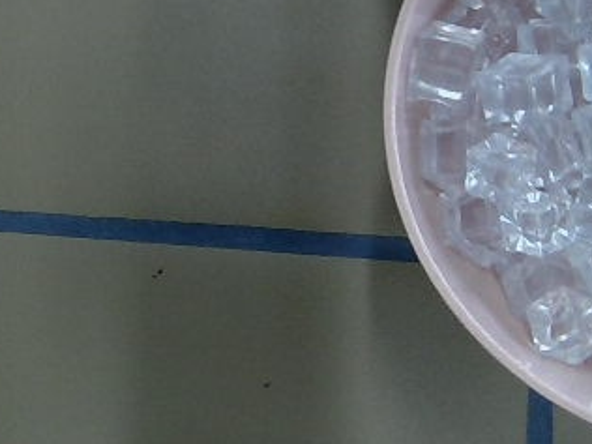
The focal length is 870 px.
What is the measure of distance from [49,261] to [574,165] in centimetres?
21.9

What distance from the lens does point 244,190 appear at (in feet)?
1.227

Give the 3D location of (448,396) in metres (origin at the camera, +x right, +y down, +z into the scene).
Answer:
(0.061, 0.070, 0.370)

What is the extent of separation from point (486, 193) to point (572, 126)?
0.123 ft

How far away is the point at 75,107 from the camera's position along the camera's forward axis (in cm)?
37.8

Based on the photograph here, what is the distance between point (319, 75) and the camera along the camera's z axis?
1.218 feet

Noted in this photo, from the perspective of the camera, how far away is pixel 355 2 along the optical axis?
1.214 feet

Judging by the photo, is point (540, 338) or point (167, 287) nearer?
point (540, 338)

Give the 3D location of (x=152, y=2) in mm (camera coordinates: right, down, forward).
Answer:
(-64, -97, 375)

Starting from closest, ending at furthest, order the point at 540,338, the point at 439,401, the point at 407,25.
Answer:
the point at 407,25 → the point at 540,338 → the point at 439,401

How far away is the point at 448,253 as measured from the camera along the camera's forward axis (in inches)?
11.96

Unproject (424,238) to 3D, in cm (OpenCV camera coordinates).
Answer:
(4.0, 0.5, 27.8)

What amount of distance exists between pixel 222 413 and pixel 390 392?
0.233ft

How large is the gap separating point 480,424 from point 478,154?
0.397ft

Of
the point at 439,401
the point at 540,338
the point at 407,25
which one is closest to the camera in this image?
the point at 407,25

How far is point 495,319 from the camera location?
0.980ft

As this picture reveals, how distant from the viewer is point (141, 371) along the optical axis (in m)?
0.378

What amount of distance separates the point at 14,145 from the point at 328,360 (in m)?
0.167

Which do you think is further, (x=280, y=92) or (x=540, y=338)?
(x=280, y=92)

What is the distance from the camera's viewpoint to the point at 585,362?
0.309m

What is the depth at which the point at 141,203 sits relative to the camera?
37.7 centimetres

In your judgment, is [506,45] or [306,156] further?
[306,156]

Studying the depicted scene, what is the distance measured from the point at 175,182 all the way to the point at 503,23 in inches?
5.95
